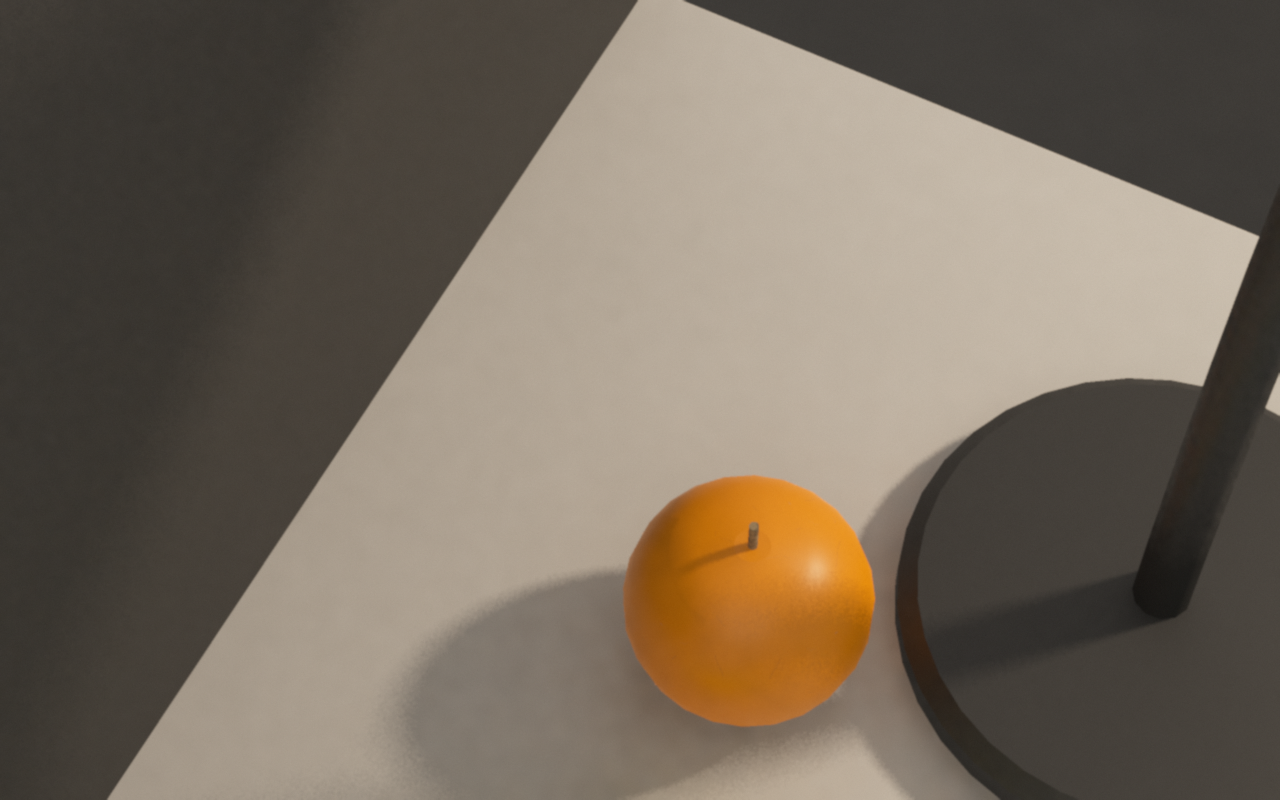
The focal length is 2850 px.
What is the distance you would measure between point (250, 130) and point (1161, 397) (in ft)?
0.897

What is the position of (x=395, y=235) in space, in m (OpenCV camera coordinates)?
(-0.065, -0.044, 0.763)

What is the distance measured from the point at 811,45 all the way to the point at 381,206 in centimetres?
107.0

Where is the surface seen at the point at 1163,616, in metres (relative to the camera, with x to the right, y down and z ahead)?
(0.137, 0.057, 0.745)

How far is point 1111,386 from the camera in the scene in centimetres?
78.2

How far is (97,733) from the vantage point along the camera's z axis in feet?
2.340

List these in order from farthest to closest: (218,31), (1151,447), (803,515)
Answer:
(1151,447), (803,515), (218,31)

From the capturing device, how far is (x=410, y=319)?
0.802 meters

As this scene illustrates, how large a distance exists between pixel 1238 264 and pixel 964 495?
123 mm

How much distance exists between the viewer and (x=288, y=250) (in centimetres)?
69.8

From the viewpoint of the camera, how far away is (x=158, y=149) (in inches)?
23.91

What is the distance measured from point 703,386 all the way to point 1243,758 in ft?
0.600

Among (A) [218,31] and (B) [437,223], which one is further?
(B) [437,223]

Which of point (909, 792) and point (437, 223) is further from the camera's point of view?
point (437, 223)

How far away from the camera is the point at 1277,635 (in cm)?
74.3

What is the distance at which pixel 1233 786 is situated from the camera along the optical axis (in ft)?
2.367

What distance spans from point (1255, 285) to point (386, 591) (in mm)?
263

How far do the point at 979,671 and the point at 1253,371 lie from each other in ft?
0.436

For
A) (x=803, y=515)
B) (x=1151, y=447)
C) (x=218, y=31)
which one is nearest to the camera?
(x=218, y=31)

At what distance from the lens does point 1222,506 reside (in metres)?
0.698

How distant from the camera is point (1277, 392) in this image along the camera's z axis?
802 millimetres

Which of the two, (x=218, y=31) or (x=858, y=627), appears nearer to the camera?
(x=218, y=31)

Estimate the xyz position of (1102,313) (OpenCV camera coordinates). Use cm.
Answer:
(13.2, -2.5, 81.6)
